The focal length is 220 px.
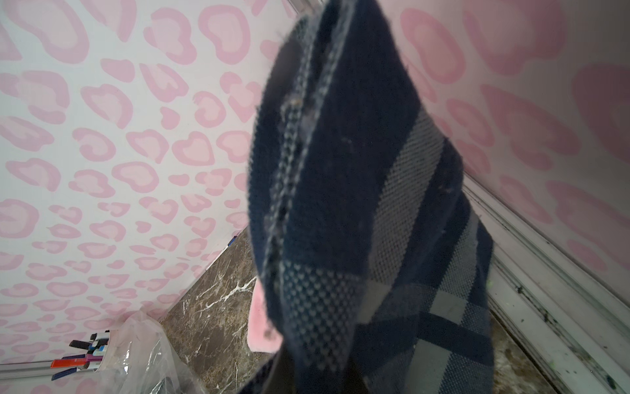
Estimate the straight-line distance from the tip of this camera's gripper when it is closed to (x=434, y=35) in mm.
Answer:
210

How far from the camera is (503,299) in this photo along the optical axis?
0.226 metres

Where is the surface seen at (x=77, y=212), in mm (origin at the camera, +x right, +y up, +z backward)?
(-471, -28, -441)

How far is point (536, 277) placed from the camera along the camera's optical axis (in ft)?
0.746

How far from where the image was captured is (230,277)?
53.6 cm

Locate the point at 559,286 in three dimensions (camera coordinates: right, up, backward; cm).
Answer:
(24.6, -8.2, -21.8)

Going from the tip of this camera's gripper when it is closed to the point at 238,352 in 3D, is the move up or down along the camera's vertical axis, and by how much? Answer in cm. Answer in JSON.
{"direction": "down", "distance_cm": 23.0}

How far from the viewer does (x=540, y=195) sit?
206 mm

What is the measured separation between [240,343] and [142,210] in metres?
0.336

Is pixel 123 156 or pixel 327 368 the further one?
pixel 123 156

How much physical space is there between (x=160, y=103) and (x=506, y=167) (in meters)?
0.484

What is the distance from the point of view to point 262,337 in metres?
0.336

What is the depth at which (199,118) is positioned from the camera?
39.8cm

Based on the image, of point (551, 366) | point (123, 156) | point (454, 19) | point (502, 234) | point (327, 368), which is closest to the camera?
point (327, 368)

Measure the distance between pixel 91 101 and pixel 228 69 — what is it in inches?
8.26

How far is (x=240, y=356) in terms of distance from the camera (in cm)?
42.2

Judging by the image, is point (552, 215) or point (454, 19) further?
point (552, 215)

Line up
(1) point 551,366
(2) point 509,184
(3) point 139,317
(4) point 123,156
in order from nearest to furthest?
(1) point 551,366 < (2) point 509,184 < (4) point 123,156 < (3) point 139,317

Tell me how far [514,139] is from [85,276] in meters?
0.848

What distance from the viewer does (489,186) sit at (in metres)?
0.294

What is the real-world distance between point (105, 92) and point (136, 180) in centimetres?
15.8

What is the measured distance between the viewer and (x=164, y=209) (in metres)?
0.498

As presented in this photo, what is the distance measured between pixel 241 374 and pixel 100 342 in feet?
1.599

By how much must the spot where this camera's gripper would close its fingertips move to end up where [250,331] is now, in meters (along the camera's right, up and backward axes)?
(-0.097, -0.144, -0.249)

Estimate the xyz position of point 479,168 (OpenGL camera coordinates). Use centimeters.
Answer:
(21.3, 3.5, -28.0)

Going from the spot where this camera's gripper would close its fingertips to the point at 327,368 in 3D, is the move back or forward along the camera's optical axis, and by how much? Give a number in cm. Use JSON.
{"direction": "back", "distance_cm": 3.3}

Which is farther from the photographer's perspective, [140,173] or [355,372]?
[140,173]
